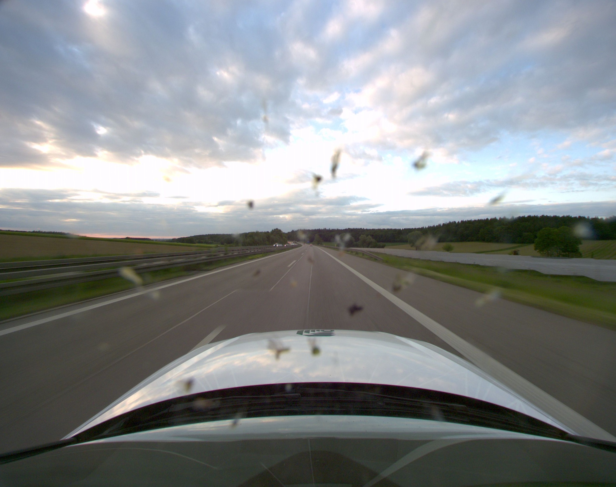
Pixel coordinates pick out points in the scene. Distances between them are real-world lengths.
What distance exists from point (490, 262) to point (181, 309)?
84.4 meters

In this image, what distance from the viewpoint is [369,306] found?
5475mm

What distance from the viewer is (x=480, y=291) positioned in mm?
6851

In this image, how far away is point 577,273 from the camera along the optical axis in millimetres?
48938

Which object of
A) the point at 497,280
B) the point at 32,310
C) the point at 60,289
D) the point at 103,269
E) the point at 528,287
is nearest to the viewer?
the point at 32,310

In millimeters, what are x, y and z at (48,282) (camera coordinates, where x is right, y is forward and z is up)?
(-7451, 6517, -1132)

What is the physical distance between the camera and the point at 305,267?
48.7 ft

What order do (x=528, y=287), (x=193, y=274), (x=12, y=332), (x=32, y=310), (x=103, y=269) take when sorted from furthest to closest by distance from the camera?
(x=193, y=274) > (x=103, y=269) > (x=528, y=287) > (x=32, y=310) > (x=12, y=332)

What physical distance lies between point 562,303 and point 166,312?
30.2ft

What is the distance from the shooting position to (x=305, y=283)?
8.80 m

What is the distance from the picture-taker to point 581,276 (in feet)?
158

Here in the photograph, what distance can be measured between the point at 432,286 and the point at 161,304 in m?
8.22

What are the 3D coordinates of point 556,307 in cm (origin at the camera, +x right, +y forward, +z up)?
(538, 508, -142)

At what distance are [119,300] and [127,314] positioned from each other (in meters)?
1.72

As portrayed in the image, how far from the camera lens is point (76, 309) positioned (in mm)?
5611

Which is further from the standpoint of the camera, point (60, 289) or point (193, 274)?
point (193, 274)

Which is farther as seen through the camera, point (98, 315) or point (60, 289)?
point (60, 289)

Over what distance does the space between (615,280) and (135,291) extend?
66.1m

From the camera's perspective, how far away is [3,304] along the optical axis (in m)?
5.71

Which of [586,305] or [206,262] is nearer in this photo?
[586,305]

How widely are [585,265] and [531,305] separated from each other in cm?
7641

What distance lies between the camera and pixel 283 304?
5852mm

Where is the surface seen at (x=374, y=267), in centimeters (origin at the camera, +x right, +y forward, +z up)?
(373, 1390, -154)
